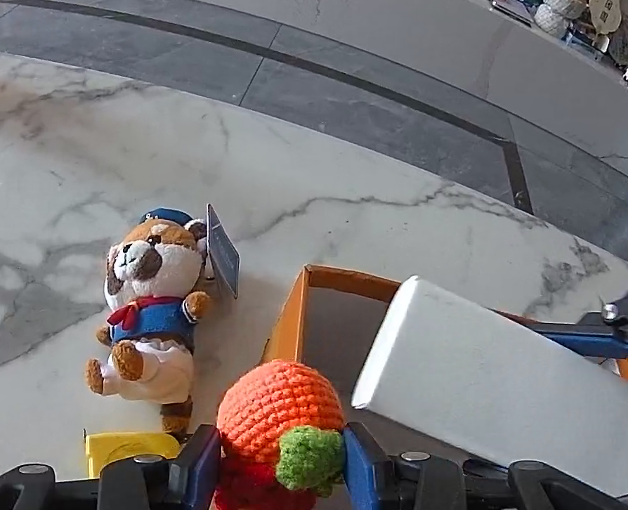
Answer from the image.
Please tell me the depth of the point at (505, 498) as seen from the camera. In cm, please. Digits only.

8.7

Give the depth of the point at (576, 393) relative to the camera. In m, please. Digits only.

0.180

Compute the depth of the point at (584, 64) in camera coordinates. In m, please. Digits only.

1.442

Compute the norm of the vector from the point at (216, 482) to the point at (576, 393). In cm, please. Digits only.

13.8

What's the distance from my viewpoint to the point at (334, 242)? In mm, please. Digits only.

421

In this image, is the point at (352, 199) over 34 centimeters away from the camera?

Yes.

